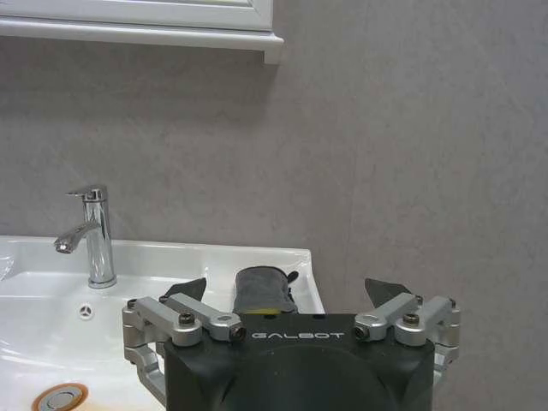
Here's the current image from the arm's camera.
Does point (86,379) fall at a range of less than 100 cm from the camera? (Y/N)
Y

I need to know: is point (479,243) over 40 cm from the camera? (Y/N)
Y

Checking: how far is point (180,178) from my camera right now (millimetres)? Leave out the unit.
682

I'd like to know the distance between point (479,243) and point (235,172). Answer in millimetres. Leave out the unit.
546

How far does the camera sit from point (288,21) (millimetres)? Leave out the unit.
632

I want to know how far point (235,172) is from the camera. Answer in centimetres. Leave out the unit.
68.2

